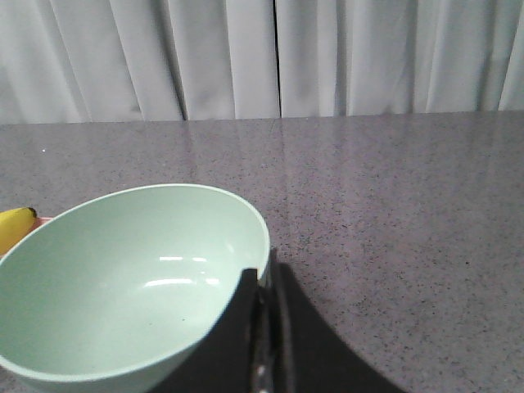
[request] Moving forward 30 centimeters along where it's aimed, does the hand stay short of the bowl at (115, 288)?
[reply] no
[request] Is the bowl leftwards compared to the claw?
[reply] yes
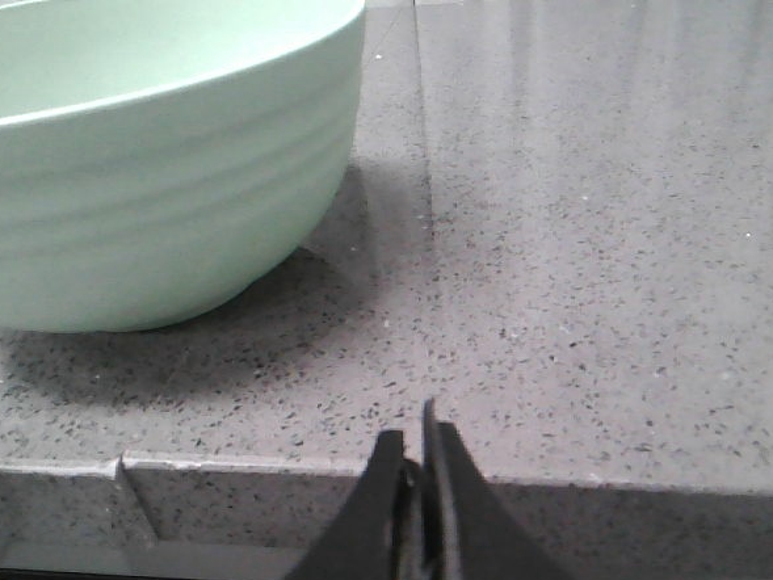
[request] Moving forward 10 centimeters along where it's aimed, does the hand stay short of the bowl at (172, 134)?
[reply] no
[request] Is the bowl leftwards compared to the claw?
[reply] yes
